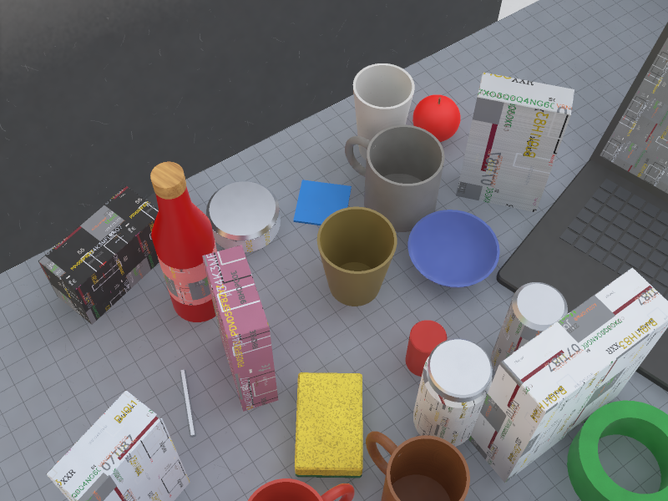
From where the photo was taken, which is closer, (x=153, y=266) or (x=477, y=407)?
(x=477, y=407)

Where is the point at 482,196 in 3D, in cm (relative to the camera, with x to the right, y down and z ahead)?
(17.9, -6.5, 103.7)

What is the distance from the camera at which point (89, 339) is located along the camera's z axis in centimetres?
94.2

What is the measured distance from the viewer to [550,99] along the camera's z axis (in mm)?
897

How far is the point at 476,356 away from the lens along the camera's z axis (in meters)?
0.788

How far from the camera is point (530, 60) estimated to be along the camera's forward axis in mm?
1172

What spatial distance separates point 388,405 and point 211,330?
21.2cm

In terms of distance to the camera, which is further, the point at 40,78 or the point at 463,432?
the point at 40,78

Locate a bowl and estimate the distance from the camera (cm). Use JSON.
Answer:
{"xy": [453, 248], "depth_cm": 100.4}

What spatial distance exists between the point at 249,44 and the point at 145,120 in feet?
0.638

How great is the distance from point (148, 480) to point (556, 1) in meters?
0.883

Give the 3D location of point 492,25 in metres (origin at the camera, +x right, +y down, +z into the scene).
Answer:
(0.223, -0.317, 1.208)

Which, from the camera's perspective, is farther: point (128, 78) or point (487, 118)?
point (128, 78)

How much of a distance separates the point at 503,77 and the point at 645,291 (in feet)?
0.939

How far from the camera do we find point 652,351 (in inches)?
36.44

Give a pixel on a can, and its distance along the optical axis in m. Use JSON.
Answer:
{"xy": [244, 215], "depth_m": 0.989}

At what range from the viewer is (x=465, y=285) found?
3.111ft

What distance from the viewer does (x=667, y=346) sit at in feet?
3.049

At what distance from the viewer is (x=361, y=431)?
861mm
